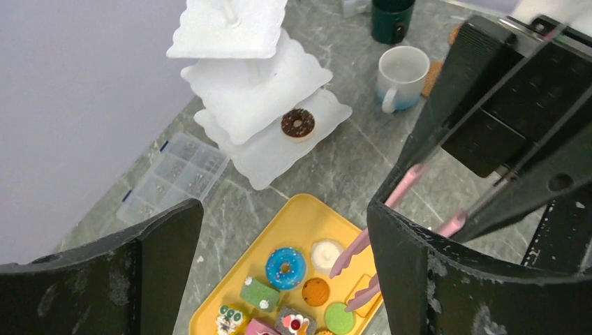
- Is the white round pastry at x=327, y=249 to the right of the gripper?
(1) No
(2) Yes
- (2)
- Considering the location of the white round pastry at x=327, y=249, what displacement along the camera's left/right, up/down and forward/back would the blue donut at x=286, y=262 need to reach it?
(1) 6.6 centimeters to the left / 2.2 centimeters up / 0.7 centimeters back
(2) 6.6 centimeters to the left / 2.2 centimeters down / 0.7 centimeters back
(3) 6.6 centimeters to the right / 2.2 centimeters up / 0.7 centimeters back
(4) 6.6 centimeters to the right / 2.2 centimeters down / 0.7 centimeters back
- (3)
